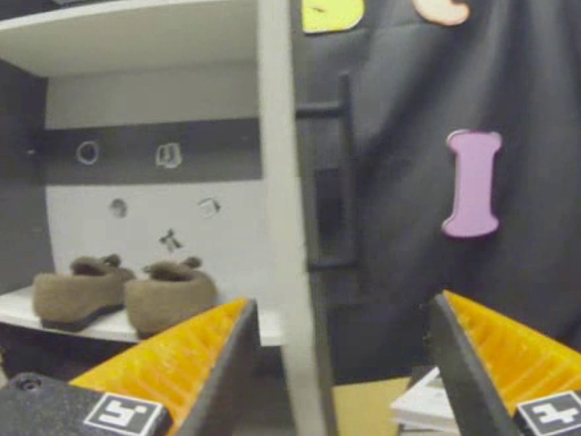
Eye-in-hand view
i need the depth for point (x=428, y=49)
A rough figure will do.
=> ~92 cm.
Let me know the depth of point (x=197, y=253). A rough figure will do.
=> ~73 cm.
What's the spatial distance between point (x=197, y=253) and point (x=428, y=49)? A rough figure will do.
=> ~76 cm.
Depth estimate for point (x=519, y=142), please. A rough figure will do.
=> ~94 cm.
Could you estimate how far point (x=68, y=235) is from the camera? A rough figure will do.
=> ~74 cm.
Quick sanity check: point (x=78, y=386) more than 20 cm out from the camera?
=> No.
